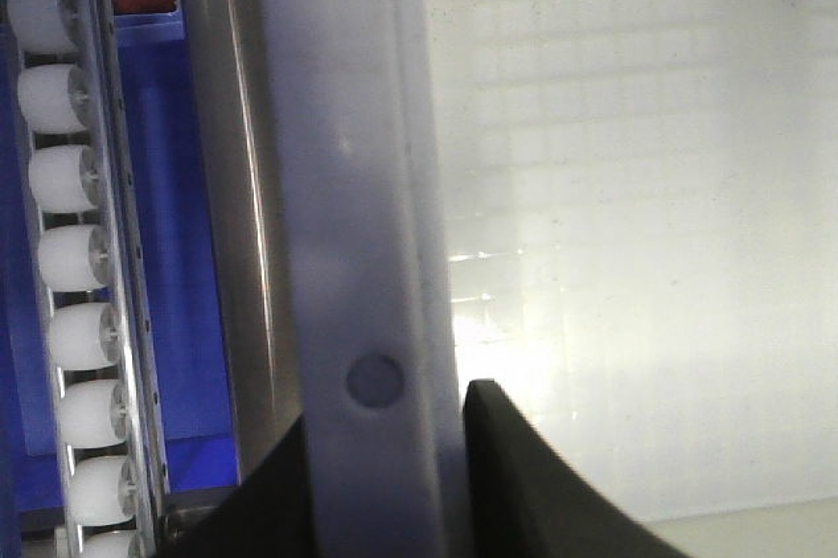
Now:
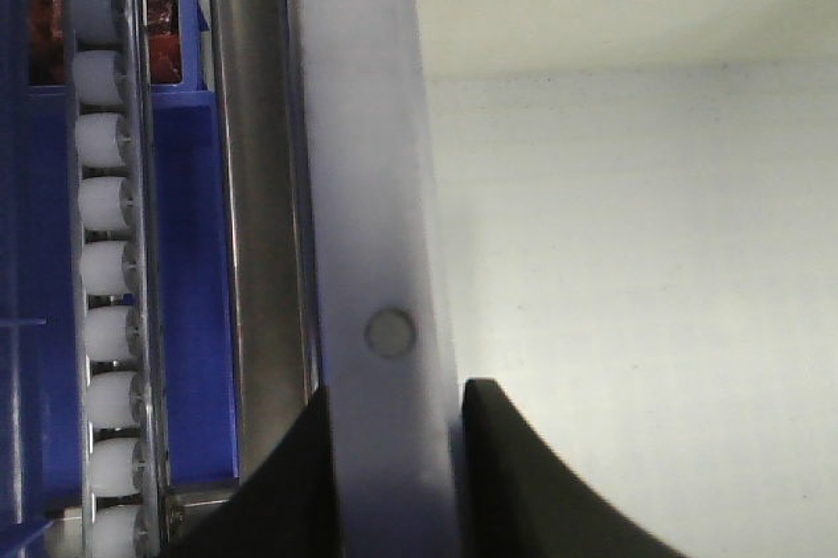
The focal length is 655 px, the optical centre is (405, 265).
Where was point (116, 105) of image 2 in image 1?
[69, 53]
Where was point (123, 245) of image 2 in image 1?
[90, 230]
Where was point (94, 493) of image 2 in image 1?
[79, 523]
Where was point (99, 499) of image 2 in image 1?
[86, 528]
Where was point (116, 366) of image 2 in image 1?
[94, 374]
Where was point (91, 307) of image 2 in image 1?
[59, 306]
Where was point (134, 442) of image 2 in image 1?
[121, 462]
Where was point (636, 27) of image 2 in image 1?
out of view
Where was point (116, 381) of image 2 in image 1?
[95, 394]
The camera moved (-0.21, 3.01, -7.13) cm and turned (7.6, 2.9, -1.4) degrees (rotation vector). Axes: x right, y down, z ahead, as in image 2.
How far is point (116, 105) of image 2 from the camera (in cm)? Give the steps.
Same point in image 1: (69, 53)
Lens distortion: small
Without the rotation = (69, 53) rotated by (-7.6, -2.9, 1.4) degrees = (43, 133)
Shift in x = 43 - 116 = -73 px
Pixels from centre = 43 - 405 = -362 px
Depth = (focal length * move right - pixels from centre * move ahead) / shift = (655 * (-0.21) - (-362) * (-7.13)) / (-73) = (-137.55 - 2581.06) / (-73) = -2718.61 / (-73) = 37.2 cm
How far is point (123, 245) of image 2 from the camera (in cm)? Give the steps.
Same point in image 1: (90, 230)
Lens distortion: small
Without the rotation = (90, 230) rotated by (-7.6, -2.9, 1.4) degrees = (48, 309)
Shift in x = 48 - 123 = -75 px
Pixels from centre = 48 - 405 = -357 px
Depth = (focal length * move right - pixels from centre * move ahead) / shift = (655 * (-0.21) - (-357) * (-7.13)) / (-75) = (-137.55 - 2545.41) / (-75) = -2682.96 / (-75) = 35.8 cm
